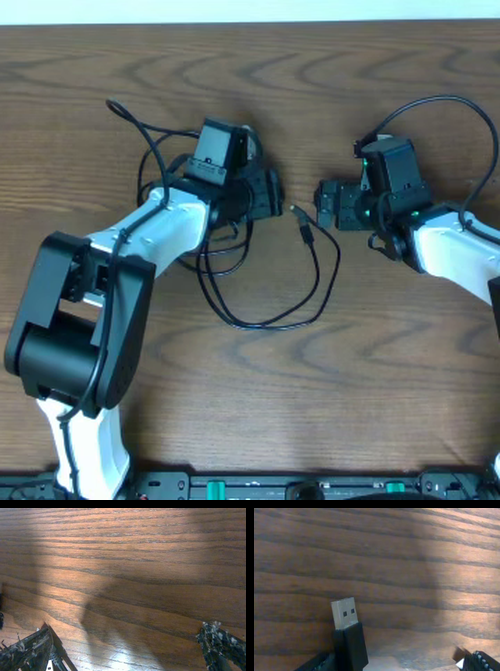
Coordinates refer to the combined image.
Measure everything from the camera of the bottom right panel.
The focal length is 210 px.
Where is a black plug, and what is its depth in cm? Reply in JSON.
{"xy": [349, 637], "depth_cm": 9.1}
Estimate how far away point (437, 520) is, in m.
0.120
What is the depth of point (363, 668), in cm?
9.6
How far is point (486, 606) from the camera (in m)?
0.137
